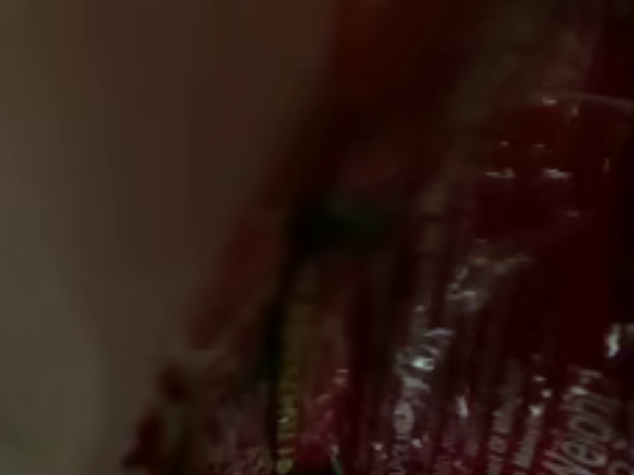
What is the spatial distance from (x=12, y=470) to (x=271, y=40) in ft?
0.188

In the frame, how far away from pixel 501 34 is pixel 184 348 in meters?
0.045

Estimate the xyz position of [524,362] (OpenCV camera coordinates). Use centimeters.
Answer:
(2.1, 1.3, 9.7)

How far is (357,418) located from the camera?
3.82 inches

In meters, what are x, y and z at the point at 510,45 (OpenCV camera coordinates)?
(0.018, -0.018, 0.087)

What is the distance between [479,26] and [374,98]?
0.012 m

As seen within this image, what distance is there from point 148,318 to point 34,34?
32 mm

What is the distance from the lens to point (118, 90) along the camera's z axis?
0.288ft

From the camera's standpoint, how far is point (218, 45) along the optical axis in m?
0.086

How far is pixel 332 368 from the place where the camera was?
9.5 cm

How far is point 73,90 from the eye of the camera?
8.8cm

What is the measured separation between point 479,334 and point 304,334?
1.8cm

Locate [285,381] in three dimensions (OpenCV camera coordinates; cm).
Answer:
(-0.4, 1.5, 9.6)

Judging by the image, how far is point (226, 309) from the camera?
0.310 feet

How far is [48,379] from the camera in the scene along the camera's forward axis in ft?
0.323

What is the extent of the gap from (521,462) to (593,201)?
29mm

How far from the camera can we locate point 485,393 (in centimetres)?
9.7

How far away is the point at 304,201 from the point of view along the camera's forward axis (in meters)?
0.091
